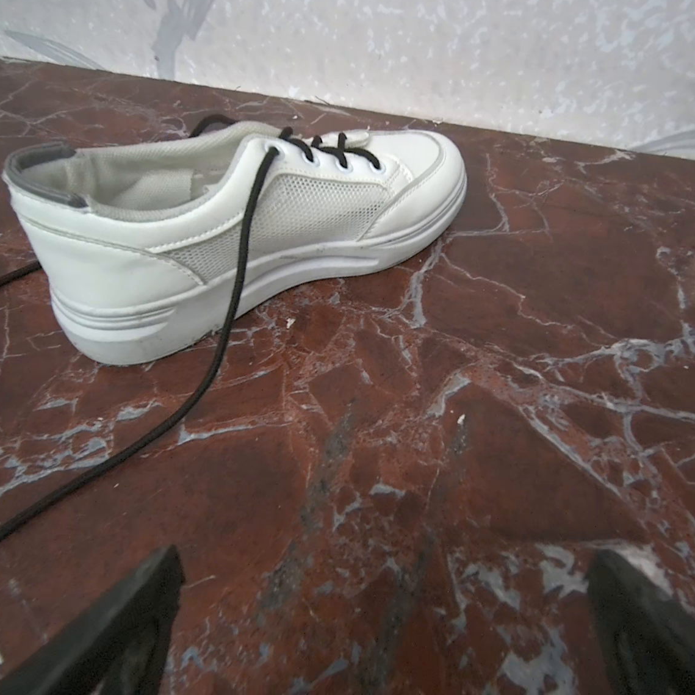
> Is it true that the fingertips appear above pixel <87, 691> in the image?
Yes.
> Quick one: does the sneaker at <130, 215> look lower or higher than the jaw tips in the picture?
In the picture, the sneaker at <130, 215> appears higher than the jaw tips.
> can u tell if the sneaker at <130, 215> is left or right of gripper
Confirmed: left.
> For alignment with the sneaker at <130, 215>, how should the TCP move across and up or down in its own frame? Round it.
The gripper should go 0.09 m to the left and 0.05 m up.
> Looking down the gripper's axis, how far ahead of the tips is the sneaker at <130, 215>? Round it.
Around 0.10 m to go.
